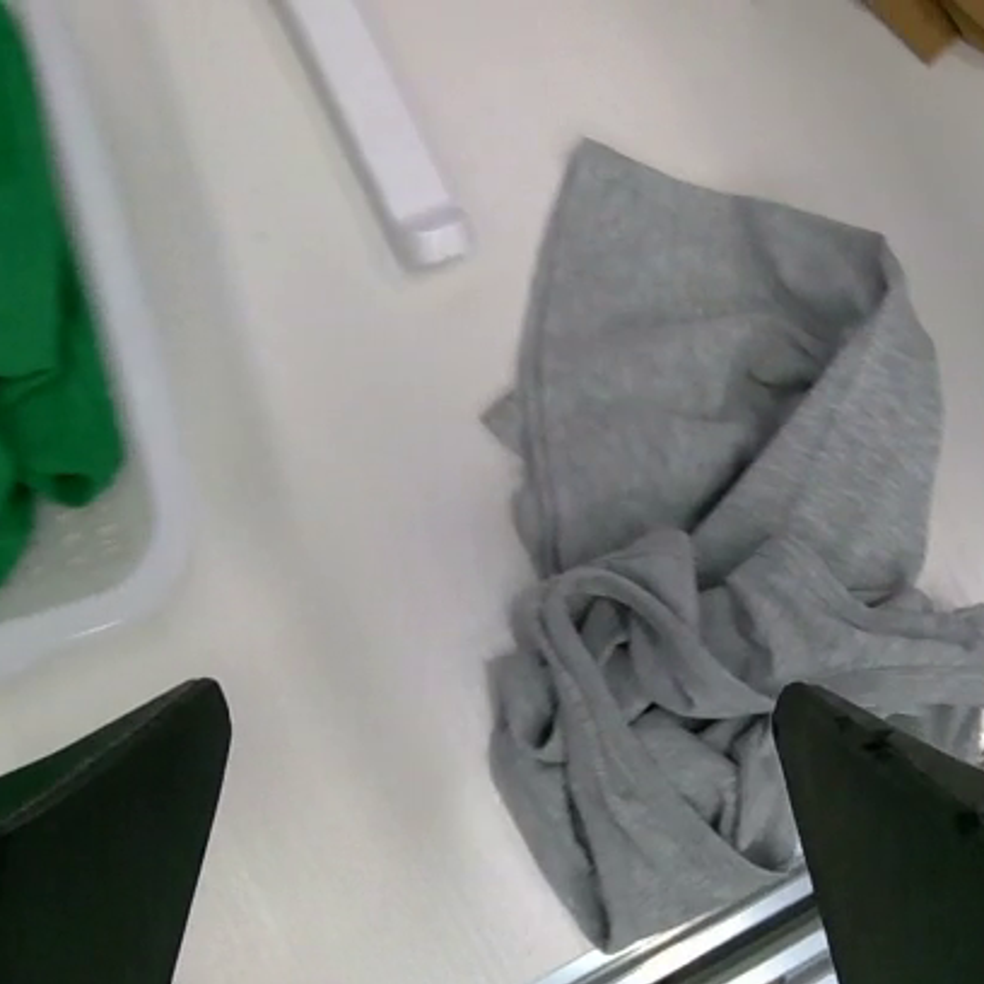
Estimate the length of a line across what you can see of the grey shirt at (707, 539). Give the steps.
Physical size ≈ 33.5 cm
Endpoints: (616, 155), (787, 871)
Size in the image = √((787 − 616)² + (871 − 155)²) = 736 px
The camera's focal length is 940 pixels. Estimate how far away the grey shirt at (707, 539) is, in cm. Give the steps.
Depth = focal length × physical size / size in the image = 940 × 33.5 / 736 = 42.8 cm
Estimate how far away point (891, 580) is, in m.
0.394
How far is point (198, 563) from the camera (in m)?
0.401
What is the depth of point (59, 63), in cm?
31.9
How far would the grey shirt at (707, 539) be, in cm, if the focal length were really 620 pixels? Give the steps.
Depth = focal length × physical size / size in the image = 620 × 33.5 / 736 = 28.2 cm
